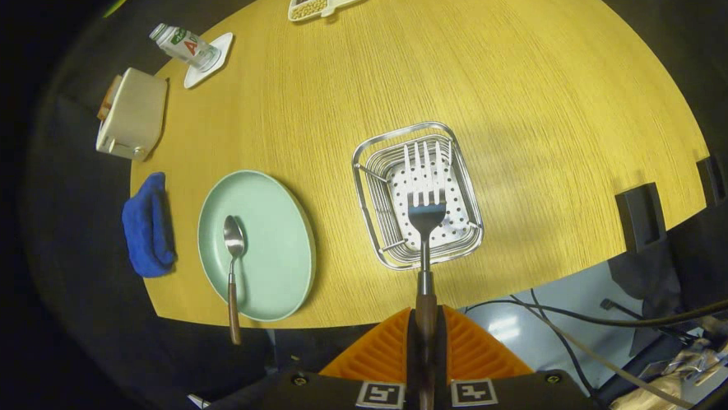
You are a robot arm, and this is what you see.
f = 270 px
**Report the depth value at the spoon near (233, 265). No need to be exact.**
33 centimeters.

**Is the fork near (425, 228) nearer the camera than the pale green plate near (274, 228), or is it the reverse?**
The fork.

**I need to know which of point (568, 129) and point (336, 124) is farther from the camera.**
Point (336, 124).

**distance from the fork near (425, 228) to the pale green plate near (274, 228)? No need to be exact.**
22 centimeters.

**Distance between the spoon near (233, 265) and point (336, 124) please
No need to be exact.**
25 centimeters.

